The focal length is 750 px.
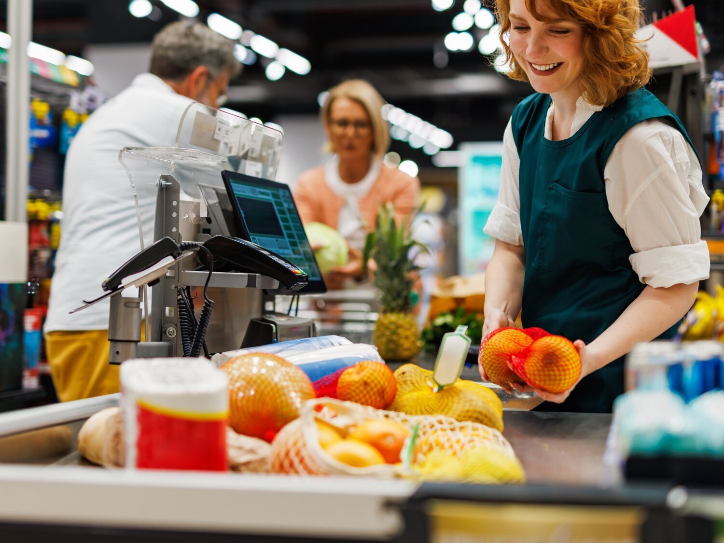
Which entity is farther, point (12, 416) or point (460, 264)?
point (460, 264)

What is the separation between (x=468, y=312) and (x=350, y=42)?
981 cm

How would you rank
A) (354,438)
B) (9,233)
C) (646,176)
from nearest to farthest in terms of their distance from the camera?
(354,438) → (646,176) → (9,233)

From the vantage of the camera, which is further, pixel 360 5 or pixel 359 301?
pixel 360 5

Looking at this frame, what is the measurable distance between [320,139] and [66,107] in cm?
1124

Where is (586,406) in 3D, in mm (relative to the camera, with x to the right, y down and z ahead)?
(536, 322, 1783)

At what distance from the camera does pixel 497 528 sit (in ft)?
2.64

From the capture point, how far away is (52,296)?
2967mm

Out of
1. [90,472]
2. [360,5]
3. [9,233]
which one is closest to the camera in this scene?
[90,472]

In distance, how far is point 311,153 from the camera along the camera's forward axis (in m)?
15.4

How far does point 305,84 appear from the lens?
13766 mm

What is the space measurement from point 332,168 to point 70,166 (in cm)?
165

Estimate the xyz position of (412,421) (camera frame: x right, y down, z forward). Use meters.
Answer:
(0.08, 0.24, 1.21)

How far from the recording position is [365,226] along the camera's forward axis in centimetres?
370

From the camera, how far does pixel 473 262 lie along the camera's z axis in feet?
36.6

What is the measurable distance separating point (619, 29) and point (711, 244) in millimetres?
1405

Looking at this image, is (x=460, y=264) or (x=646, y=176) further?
(x=460, y=264)

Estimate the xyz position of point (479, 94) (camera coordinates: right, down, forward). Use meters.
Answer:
(2.46, -3.72, 15.70)

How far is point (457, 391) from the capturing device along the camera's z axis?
135cm

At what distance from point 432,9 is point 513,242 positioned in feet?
29.6

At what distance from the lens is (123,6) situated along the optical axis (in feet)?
28.4

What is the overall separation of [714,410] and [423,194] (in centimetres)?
1966

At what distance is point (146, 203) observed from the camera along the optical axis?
194 centimetres
